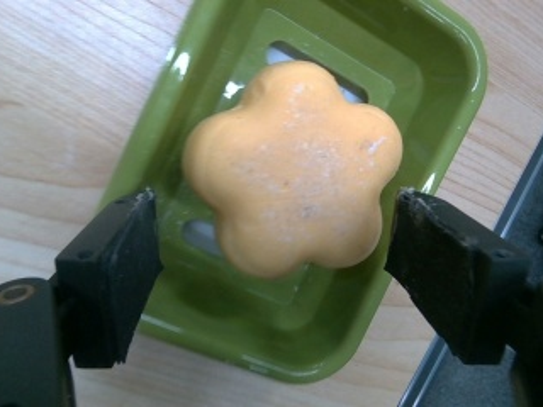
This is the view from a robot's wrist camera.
Q1. Can you tell how far the surface at [285, 284] is from the camera? Use inches. Round it. Reply in plain English.
A1. Approximately 6 in.

Q2. Between the surface at [221, 389] and the surface at [328, 256], what's the distance? Use inches. Round it. Reply in plain English.
A2. Approximately 3 in.

Q3. Range to the green soap dish at [438, 51]? Use inches. Round it. Reply in plain English. Not visible? Then just say "None".
A3. It's roughly 5 in from the lens.

